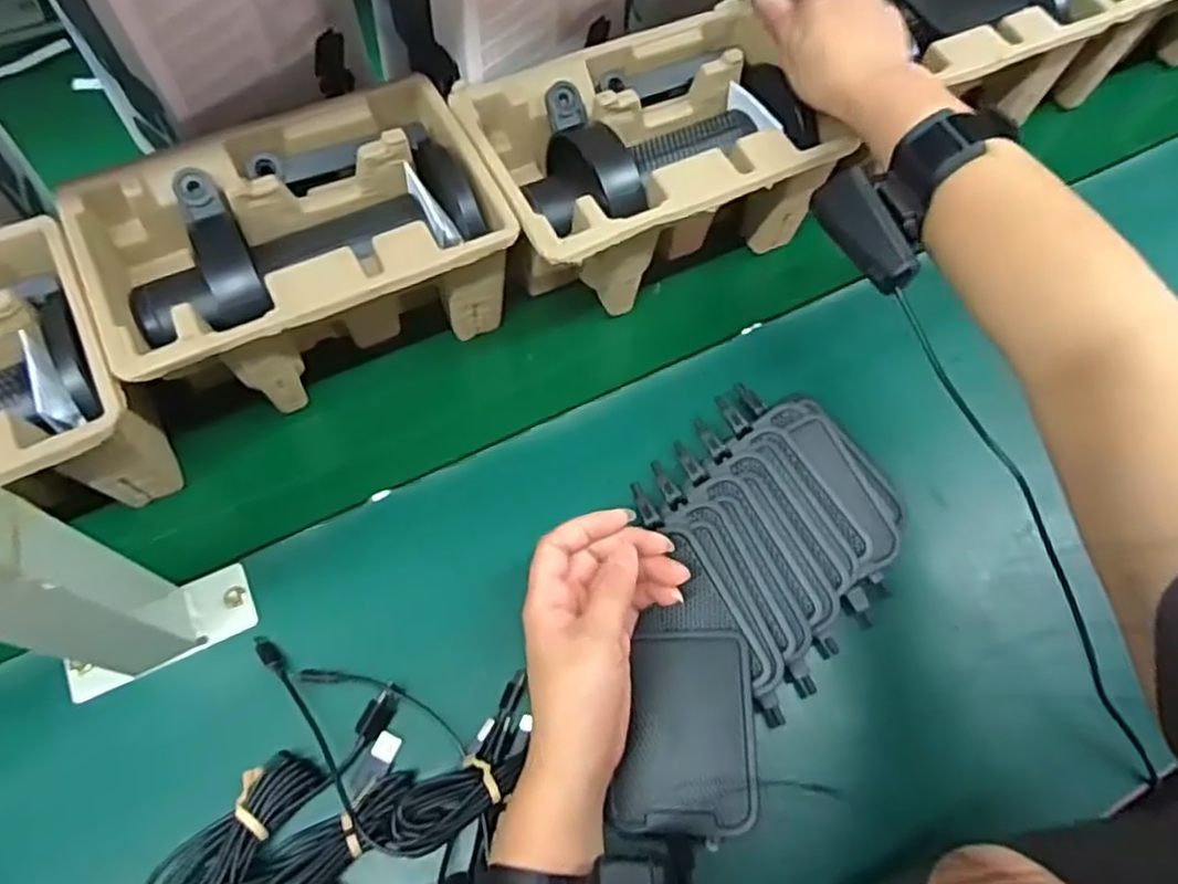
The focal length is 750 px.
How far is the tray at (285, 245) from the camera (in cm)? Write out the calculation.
Edges: (96, 330), (500, 192)
True size ≈ 26.7 cm
Apparent size = √((500 - 96)² + (330 - 192)²) = 427 px
Depth = focal length · true size / apparent size = 750 · 26.7 / 427 = 46.9 cm
